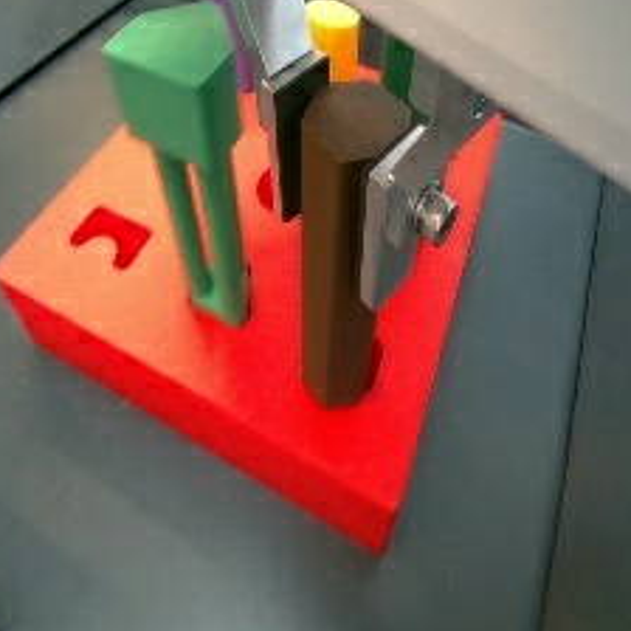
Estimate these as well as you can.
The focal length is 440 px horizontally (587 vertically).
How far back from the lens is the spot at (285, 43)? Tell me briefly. About 5.4 inches from the camera.
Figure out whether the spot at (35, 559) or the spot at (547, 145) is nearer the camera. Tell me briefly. The spot at (35, 559).
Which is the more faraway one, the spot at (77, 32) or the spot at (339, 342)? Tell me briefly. The spot at (77, 32) is further.
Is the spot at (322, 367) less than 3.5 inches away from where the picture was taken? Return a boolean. False
